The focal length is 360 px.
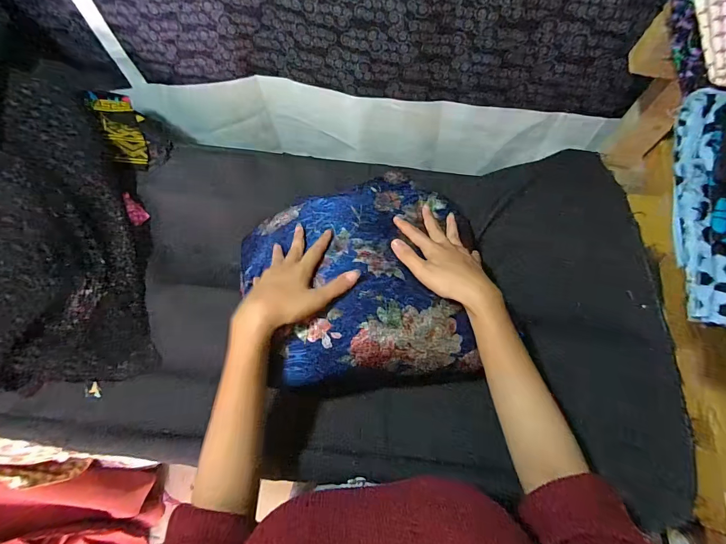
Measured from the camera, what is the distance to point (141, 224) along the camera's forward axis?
572mm

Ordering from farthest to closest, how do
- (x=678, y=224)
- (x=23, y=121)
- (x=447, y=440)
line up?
(x=23, y=121), (x=447, y=440), (x=678, y=224)

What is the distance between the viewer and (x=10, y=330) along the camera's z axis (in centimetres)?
42.9

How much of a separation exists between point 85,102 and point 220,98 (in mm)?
263

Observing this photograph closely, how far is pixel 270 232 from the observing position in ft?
1.70

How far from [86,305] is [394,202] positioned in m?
0.43

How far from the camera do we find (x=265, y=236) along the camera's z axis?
51.8 centimetres

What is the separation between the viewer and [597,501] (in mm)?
301

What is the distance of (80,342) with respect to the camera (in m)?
0.46

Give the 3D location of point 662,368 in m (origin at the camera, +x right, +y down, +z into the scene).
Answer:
(0.384, 0.123, 0.466)

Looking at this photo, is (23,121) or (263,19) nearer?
(23,121)

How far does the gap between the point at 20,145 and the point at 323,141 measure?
536 millimetres

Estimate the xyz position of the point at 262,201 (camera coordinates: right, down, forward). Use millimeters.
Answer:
(-170, -119, 611)

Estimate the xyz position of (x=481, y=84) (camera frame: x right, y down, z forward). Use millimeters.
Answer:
(208, -327, 634)

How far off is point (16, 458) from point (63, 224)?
368 mm

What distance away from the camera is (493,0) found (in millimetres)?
509

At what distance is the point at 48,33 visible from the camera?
58.9 cm

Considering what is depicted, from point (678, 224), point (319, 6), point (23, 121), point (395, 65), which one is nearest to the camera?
point (678, 224)

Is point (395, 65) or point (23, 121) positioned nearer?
point (23, 121)

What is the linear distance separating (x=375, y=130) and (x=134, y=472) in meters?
1.02

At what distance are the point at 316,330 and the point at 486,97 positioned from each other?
0.54 meters

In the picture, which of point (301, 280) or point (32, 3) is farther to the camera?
point (32, 3)

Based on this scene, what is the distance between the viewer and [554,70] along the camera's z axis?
0.59 metres
